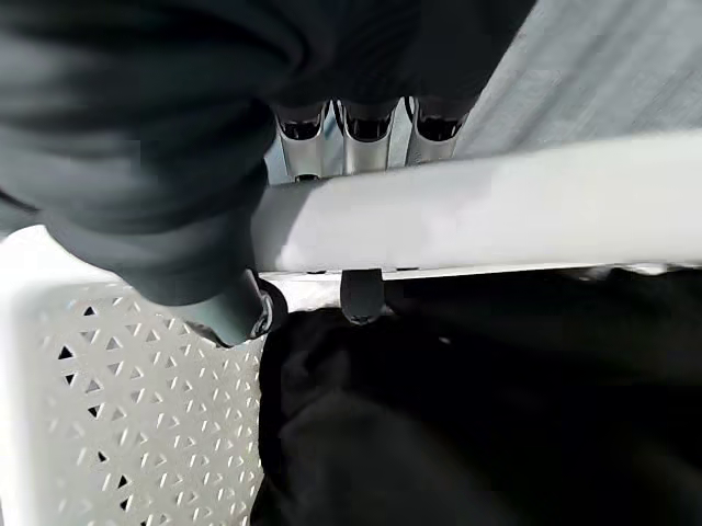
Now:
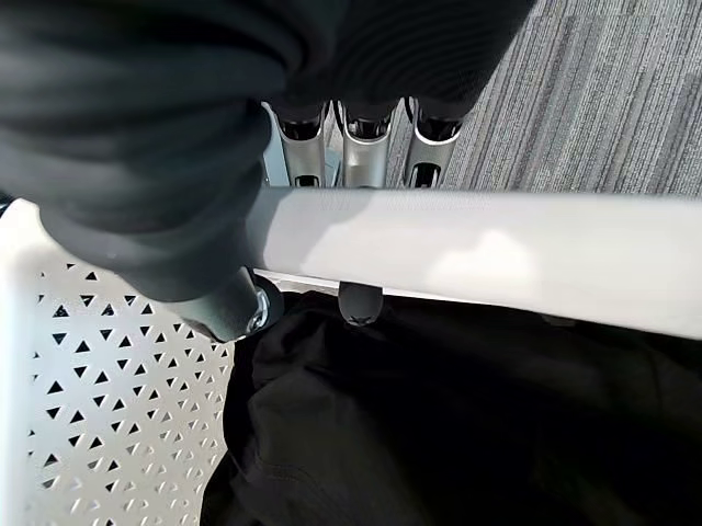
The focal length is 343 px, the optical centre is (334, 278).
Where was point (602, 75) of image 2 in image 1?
out of view
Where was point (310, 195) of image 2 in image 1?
moved
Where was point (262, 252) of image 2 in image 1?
moved
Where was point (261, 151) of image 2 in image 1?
on the gripper
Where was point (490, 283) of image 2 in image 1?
moved
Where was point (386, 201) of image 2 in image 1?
moved
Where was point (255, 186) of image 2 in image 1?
on the gripper
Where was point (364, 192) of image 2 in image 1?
moved
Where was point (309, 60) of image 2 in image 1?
on the gripper
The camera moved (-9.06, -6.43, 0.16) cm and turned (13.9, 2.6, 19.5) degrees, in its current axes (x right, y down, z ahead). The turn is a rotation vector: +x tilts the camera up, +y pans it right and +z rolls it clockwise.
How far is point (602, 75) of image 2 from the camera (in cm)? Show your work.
Match in image 1: out of view, so can't triangulate
Estimated depth ≈ 49.4 cm
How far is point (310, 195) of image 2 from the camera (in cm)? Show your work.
Match in image 1: it moved, so can't triangulate
Estimated depth ≈ 8.8 cm
